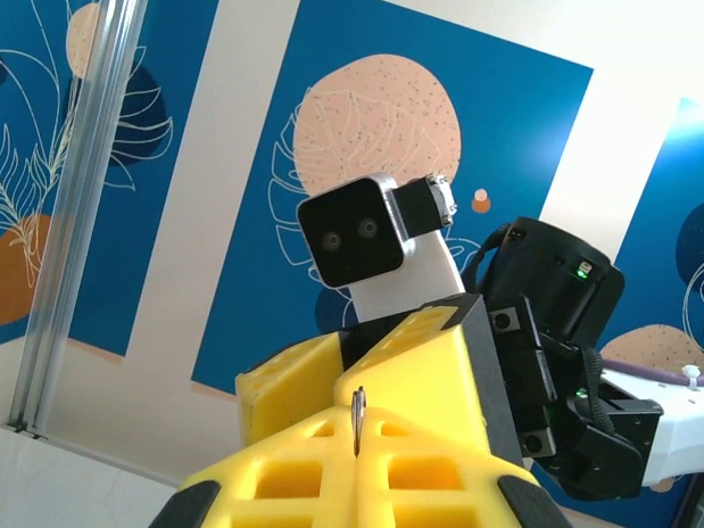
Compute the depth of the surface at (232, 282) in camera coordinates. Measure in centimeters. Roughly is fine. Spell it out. sixty-eight centimetres
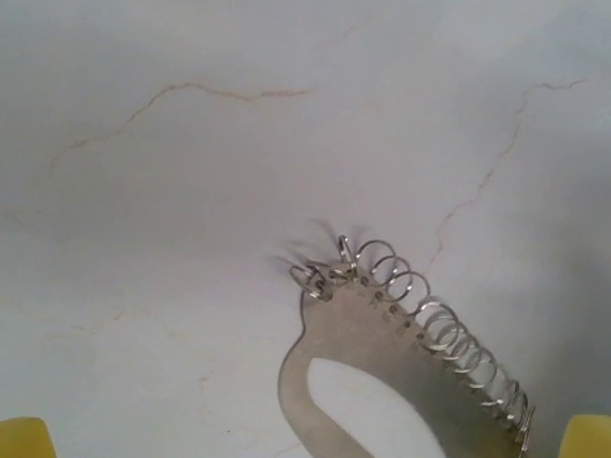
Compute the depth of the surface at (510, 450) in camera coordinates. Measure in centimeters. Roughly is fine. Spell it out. twenty-six centimetres
